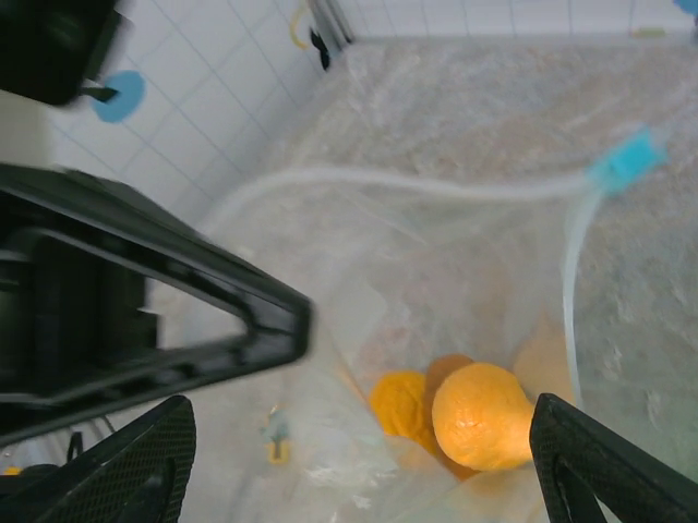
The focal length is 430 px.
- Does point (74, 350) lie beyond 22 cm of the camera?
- nope
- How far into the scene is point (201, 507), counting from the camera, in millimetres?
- roughly 424 mm
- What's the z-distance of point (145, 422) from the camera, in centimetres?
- roughly 7.8 cm
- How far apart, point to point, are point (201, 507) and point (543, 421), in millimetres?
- roughly 442 mm
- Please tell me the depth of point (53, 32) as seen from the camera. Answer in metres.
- roughly 0.107 m
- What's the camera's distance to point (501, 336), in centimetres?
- roughly 38.0 cm
